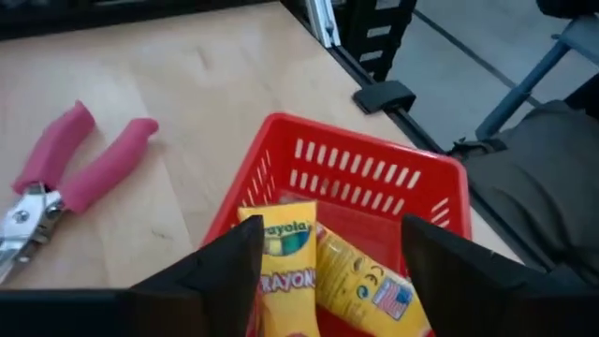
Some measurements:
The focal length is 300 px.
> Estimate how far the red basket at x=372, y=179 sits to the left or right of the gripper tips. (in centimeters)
About 3.2 cm to the right.
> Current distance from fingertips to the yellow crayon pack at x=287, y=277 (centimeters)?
The yellow crayon pack at x=287, y=277 is 2.7 cm away.
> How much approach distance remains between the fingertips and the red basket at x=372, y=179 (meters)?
About 0.074 m along the axis.
